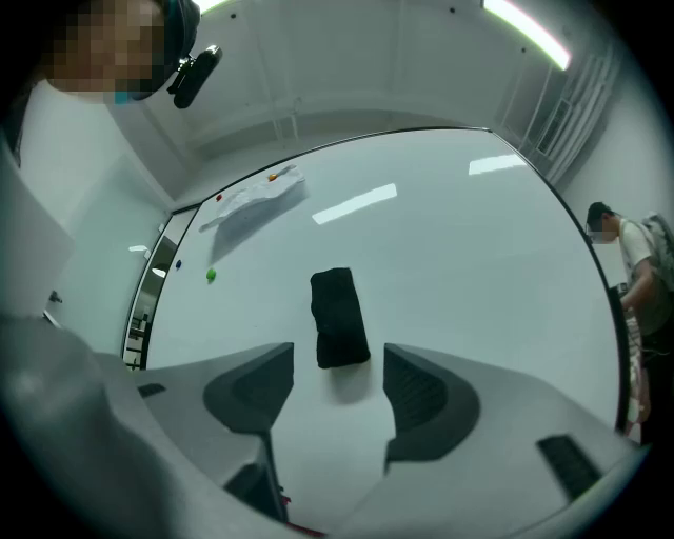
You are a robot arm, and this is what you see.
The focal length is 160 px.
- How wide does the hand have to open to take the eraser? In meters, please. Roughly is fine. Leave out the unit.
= 0.05
